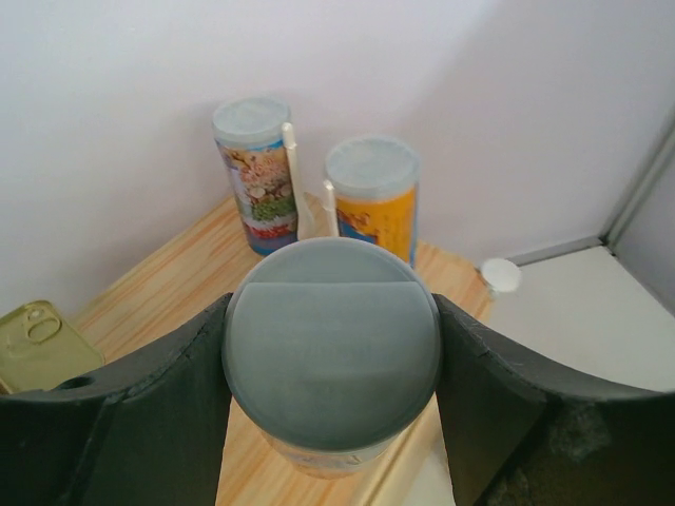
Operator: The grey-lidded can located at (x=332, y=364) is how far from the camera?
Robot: 11.3 centimeters.
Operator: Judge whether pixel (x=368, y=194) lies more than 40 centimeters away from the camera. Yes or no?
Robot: No.
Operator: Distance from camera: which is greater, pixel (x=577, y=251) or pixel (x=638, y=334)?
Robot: Pixel (x=577, y=251).
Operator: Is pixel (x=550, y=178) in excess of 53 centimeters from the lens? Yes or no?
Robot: Yes.
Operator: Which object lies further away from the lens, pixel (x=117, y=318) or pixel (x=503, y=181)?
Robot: Pixel (x=503, y=181).
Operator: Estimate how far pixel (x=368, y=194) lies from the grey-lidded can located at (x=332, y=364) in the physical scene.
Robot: 16.4 centimeters.
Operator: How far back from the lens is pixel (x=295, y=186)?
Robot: 35.8 centimeters.
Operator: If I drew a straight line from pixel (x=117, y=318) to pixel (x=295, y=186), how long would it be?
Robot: 19.9 centimeters.
